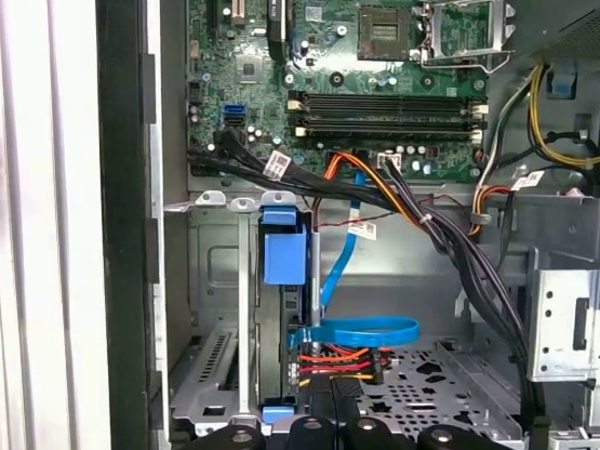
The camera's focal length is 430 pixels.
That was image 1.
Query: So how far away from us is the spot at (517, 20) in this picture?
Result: 320 mm.
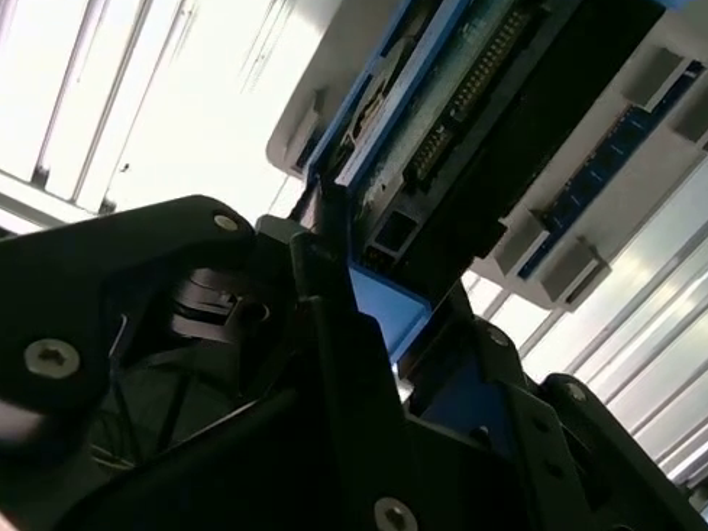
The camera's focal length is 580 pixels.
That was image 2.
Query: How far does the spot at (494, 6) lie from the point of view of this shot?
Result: 119 mm.
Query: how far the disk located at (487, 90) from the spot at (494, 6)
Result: 18 mm.
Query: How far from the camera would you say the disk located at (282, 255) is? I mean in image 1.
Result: 221 mm.
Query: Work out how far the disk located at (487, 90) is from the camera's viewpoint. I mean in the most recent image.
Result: 116 mm.
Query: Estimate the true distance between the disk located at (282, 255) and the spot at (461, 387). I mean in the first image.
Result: 182 mm.
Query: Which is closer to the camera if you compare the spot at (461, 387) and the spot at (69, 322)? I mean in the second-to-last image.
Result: The spot at (461, 387).
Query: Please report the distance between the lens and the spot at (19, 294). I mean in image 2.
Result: 71 mm.
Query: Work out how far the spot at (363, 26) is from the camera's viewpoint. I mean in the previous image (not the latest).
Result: 348 mm.
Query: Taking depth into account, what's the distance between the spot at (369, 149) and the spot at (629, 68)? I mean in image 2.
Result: 213 mm.
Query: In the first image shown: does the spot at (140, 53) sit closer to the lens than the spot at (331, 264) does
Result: Yes.
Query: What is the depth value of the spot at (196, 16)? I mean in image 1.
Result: 343 mm.
